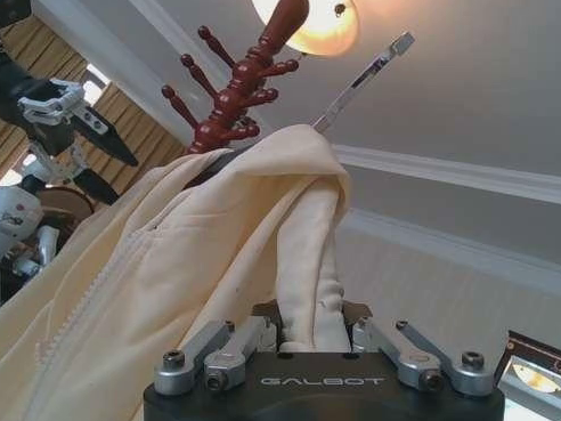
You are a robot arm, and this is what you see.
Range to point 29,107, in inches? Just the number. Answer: 14.8
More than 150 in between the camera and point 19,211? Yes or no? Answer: No
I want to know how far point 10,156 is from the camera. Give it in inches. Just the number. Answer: 173.8
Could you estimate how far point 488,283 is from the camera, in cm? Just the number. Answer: 361.1
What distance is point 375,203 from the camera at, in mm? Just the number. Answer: 4293
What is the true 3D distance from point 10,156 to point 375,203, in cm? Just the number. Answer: 361.7
